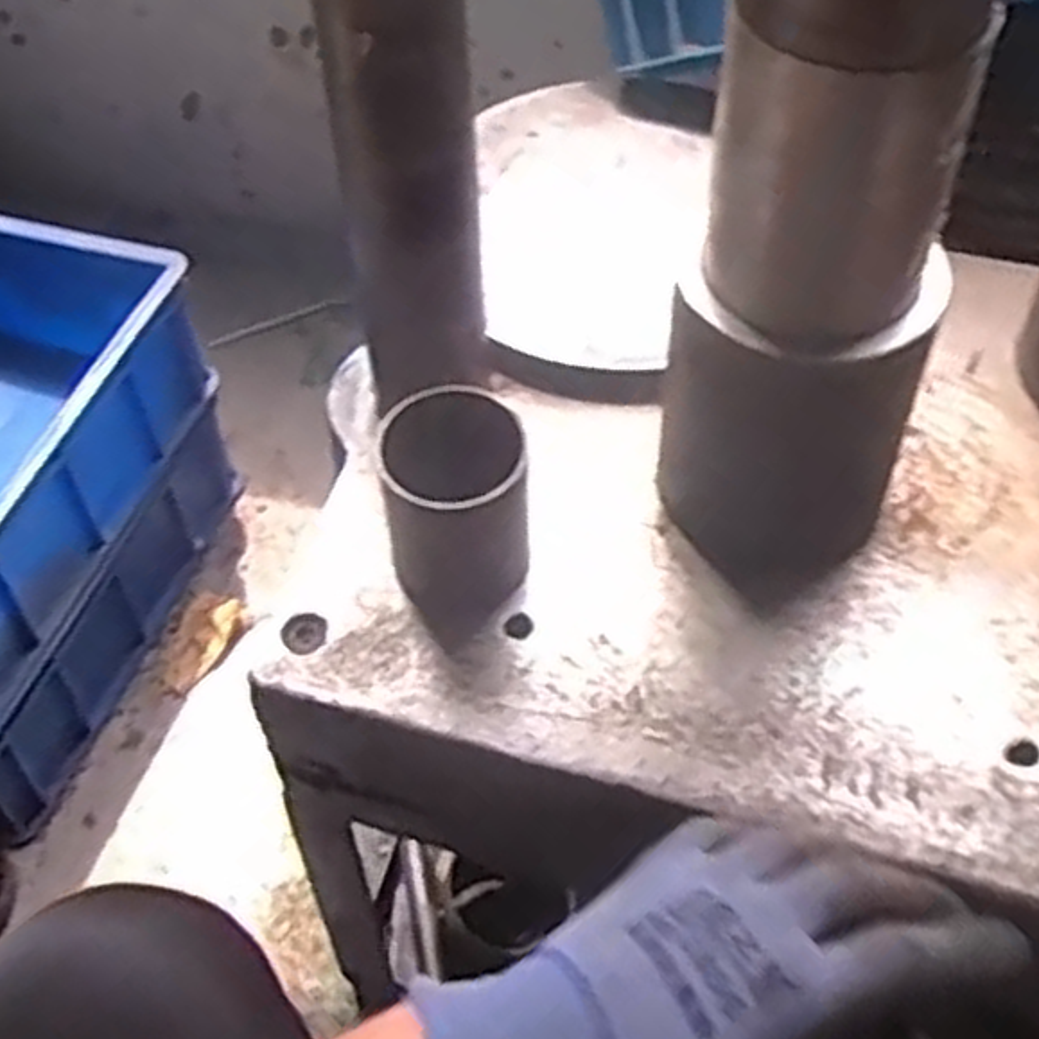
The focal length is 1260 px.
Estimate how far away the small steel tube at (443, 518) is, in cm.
60.1
